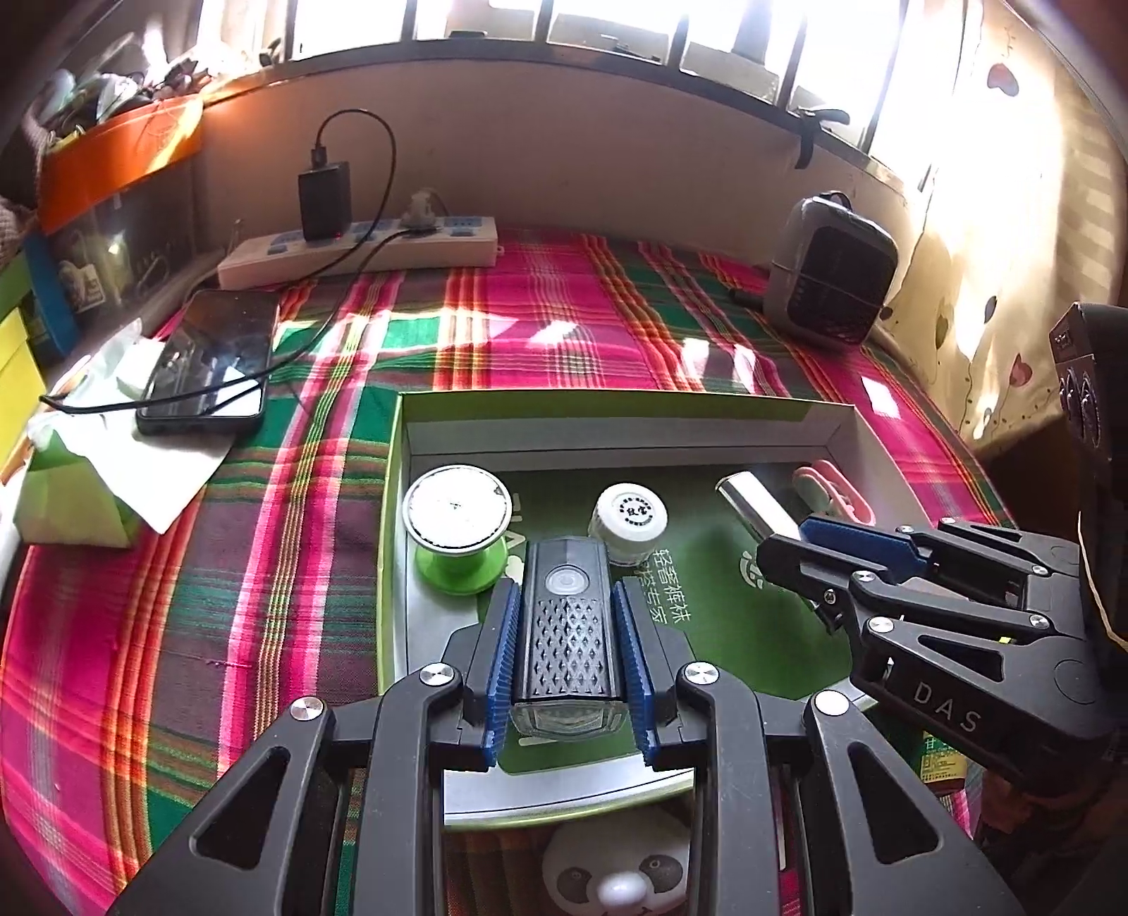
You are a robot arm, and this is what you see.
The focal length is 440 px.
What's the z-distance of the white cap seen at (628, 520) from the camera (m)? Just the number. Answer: 0.155
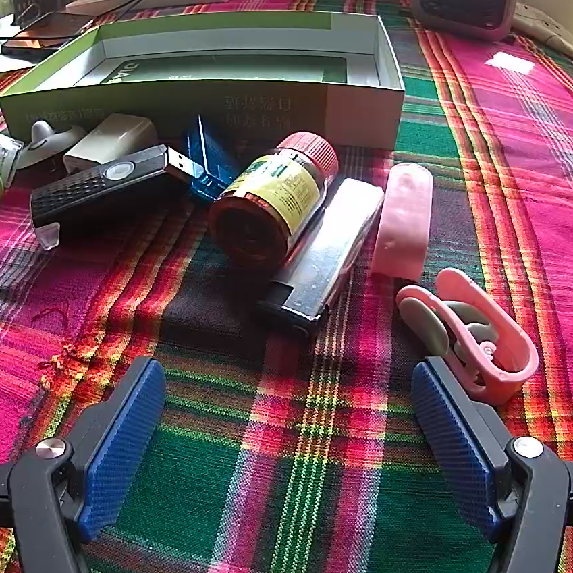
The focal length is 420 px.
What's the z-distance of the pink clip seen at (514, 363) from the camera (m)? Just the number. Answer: 0.111
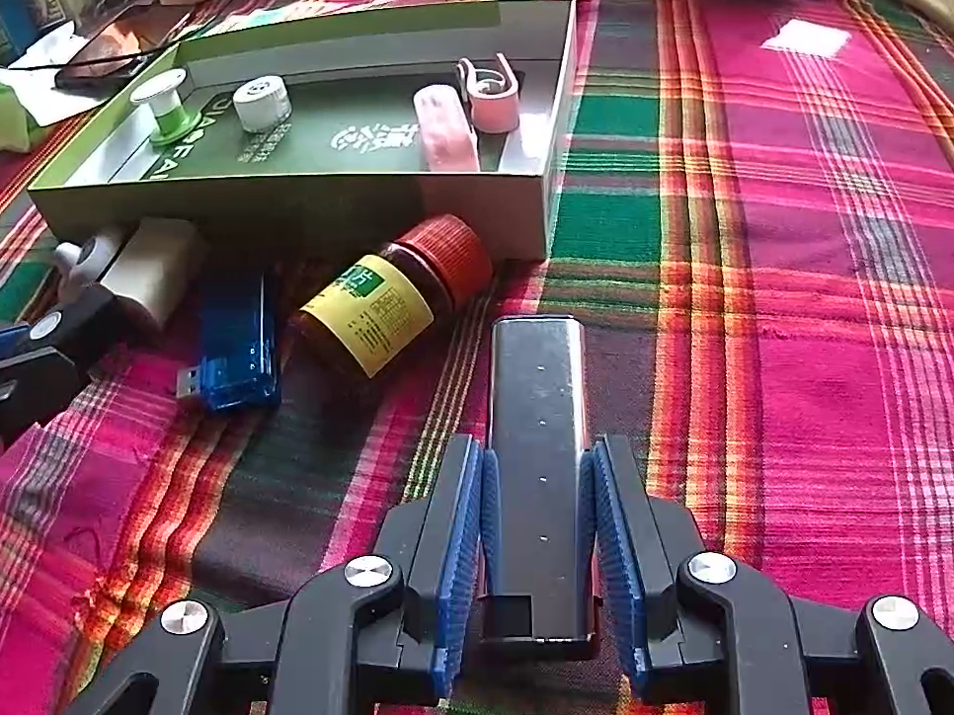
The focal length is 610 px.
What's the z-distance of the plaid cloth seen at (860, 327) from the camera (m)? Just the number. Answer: 0.173
